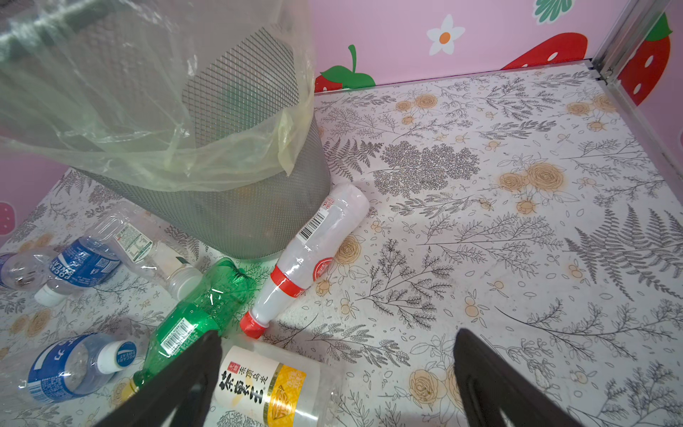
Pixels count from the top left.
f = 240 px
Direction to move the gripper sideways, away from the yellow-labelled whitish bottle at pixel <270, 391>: right.
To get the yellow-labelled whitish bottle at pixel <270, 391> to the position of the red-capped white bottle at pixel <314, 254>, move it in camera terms 0.033 m right, 0.100 m up and 0.070 m forward.
